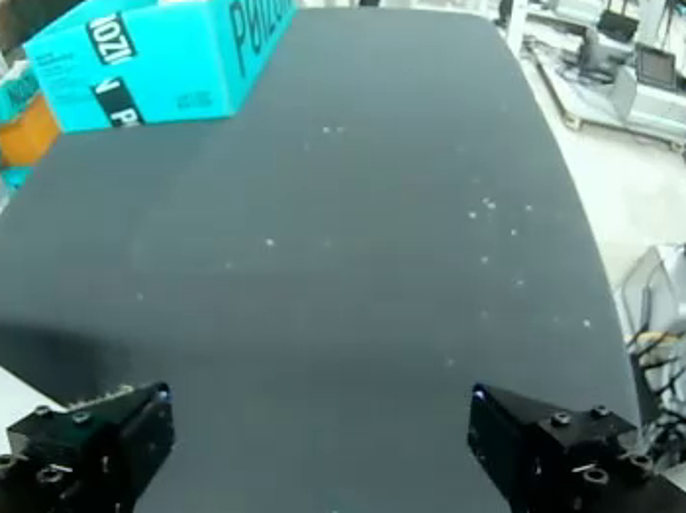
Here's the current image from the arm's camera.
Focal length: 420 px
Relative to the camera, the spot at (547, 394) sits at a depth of 25.1 centimetres.
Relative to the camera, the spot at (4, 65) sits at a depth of 151.7 centimetres.
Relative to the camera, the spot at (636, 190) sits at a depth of 142.6 centimetres.
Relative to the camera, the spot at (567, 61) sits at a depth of 197.3 centimetres.
